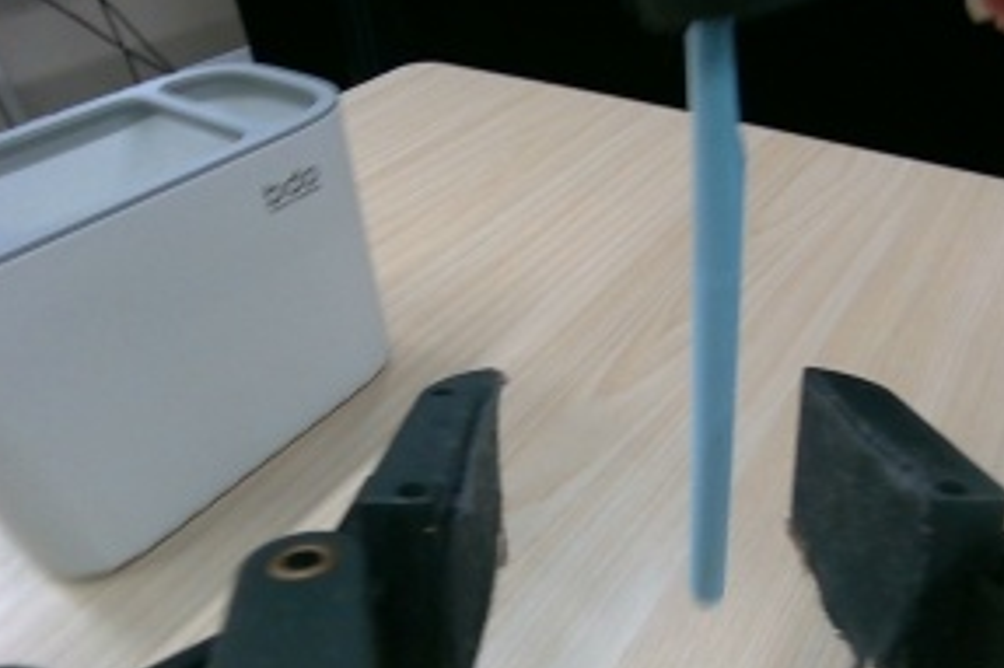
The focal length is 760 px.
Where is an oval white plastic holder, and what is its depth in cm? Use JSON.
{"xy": [113, 295], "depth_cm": 20.2}
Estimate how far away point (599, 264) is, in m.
0.37
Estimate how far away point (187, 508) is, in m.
0.25
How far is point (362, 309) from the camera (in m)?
0.28
